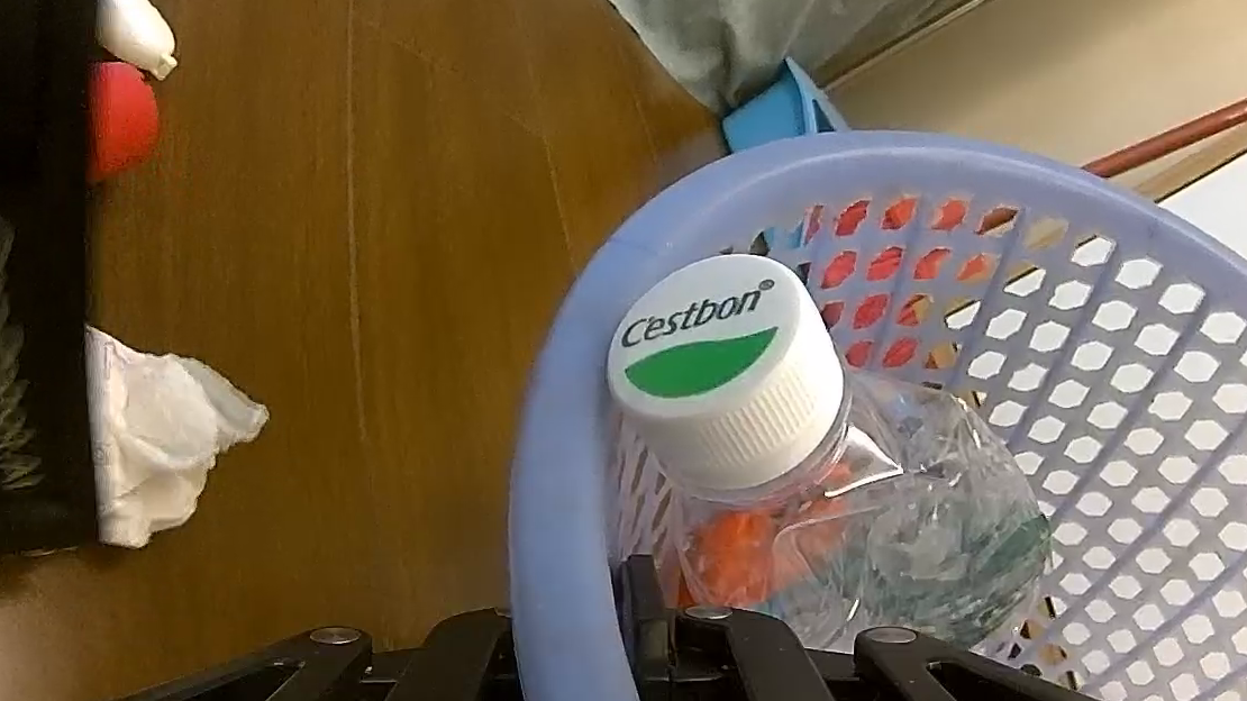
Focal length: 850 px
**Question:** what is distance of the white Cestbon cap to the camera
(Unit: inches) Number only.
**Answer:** 4.4

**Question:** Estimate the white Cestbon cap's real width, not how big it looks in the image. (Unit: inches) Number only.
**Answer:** 1.2

